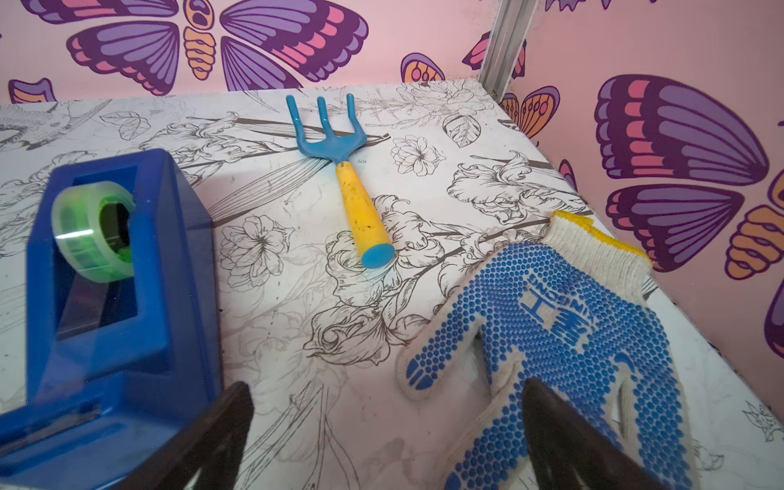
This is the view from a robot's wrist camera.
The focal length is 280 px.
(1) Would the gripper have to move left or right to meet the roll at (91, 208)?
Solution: Looks like left.
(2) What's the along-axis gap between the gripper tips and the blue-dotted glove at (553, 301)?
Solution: Still 9.1 centimetres.
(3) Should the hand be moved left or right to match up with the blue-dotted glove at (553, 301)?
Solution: I'm going with right.
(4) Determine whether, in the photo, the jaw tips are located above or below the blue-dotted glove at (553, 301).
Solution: The jaw tips appear below the blue-dotted glove at (553, 301) in the photo.
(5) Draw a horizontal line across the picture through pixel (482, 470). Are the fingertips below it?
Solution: No.
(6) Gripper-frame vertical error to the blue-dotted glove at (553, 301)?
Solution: It's 3.2 centimetres down.
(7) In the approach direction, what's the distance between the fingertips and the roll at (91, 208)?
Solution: 5.3 centimetres forward.
